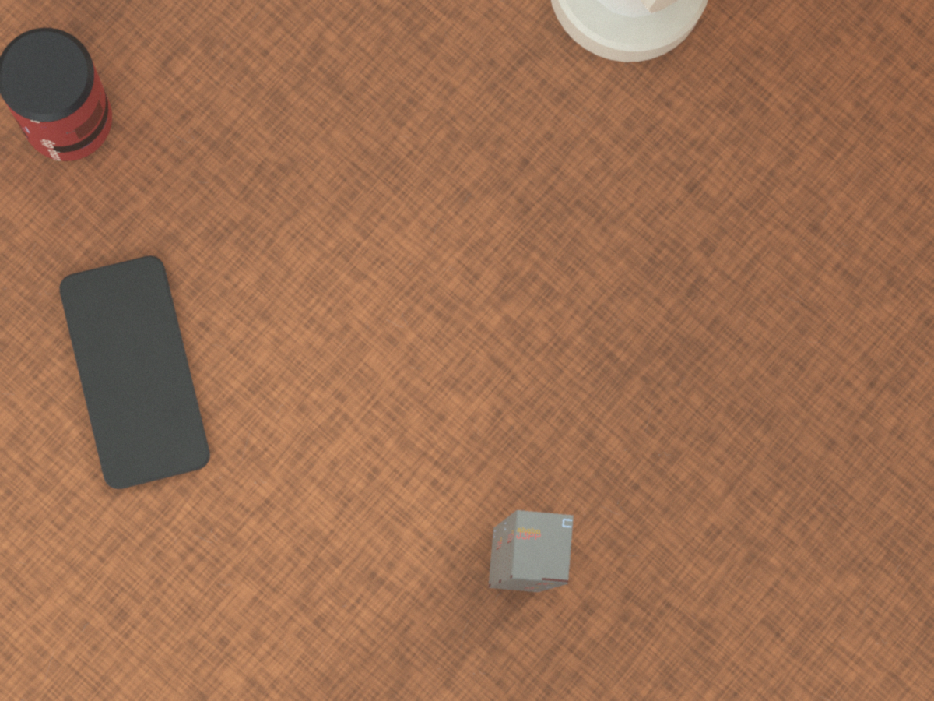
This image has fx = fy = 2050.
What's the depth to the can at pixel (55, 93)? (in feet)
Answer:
4.5
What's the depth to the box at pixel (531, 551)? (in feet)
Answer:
4.2
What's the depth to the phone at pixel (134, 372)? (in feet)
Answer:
4.8
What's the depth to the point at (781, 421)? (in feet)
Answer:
5.0
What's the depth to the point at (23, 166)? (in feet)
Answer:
4.9
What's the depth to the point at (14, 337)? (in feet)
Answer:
4.9
